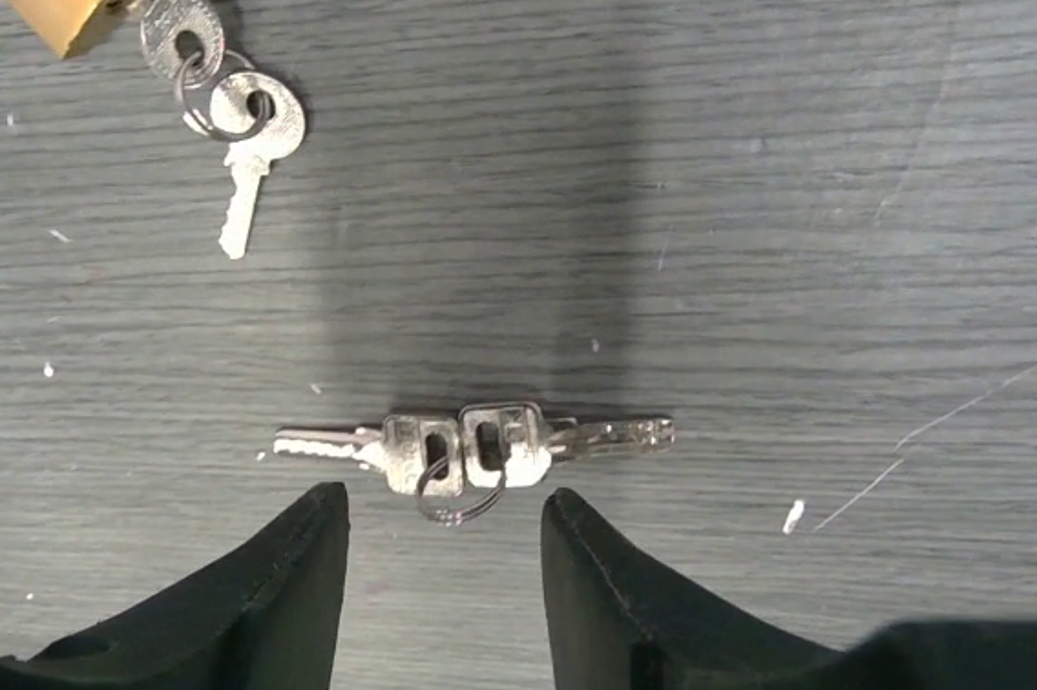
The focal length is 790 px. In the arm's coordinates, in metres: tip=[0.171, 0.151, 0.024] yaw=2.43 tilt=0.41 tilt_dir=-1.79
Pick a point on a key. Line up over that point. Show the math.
Key: at (398, 446)
Going straight down, the gripper lands at: (453, 467)
Offset right in the image ≈ -0.011 m
Offset up in the image ≈ 0.004 m
Image right, in the arm's axes = (cos(yaw), sin(yaw)) = (cos(2.43), sin(2.43)) = (-0.757, 0.653)
Image up, in the arm's axes = (-sin(yaw), cos(yaw)) = (-0.653, -0.757)
Move = offset right × image right + offset up × image up = -0.011 × (-0.757, 0.653) + 0.004 × (-0.653, -0.757) = (0.006, -0.010) m
New position = tip + move = (0.171, 0.151) + (0.006, -0.010) = (0.177, 0.141) m
Length of the move = √(0.006² + (-0.010)²) = 0.012 m
Lined up to begin with (within 0.02 m)? 0.012 < 0.02, so yes
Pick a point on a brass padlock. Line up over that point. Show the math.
Brass padlock: at (64, 11)
Going straight down, the gripper lands at: (453, 467)
Offset right in the image ≈ -0.057 m
Offset up in the image ≈ 0.083 m
Image right, in the arm's axes = (cos(yaw), sin(yaw)) = (cos(2.43), sin(2.43)) = (-0.757, 0.653)
Image up, in the arm's axes = (-sin(yaw), cos(yaw)) = (-0.653, -0.757)
Move = offset right × image right + offset up × image up = -0.057 × (-0.757, 0.653) + 0.083 × (-0.653, -0.757) = (-0.011, -0.100) m
New position = tip + move = (0.171, 0.151) + (-0.011, -0.100) = (0.160, 0.051) m
Length of the move = √((-0.011)² + (-0.100)²) = 0.101 m
Lined up to begin with (within 0.02 m)? 0.101 ≥ 0.02, so no
